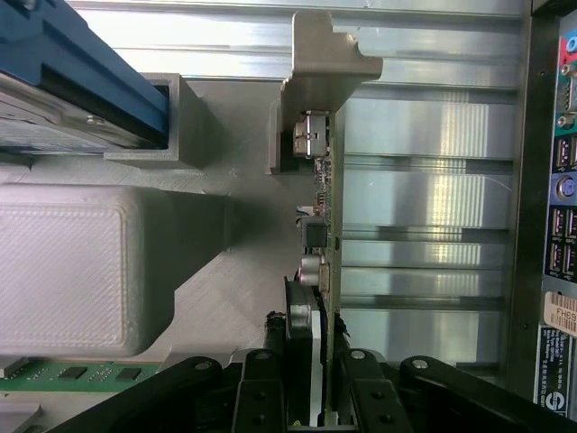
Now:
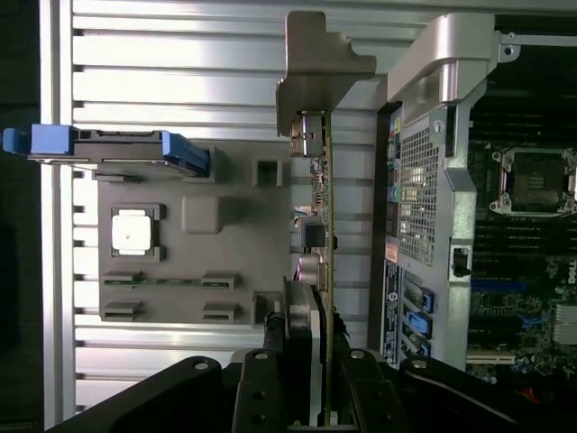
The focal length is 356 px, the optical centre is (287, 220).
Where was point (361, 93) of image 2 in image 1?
out of view
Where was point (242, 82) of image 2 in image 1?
out of view
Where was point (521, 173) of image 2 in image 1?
out of view
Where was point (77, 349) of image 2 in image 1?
out of view
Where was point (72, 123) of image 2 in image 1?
out of view
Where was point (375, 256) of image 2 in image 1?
[520, 319]
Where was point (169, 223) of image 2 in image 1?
hidden
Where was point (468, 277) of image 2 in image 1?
out of view
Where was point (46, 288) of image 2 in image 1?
out of view
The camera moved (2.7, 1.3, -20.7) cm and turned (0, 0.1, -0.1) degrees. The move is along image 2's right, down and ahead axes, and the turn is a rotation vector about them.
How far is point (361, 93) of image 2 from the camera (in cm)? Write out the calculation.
In image 1: out of view, so can't triangulate
Depth ~ 39.8 cm
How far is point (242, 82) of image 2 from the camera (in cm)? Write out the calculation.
In image 1: out of view, so can't triangulate
Depth ~ 39.8 cm
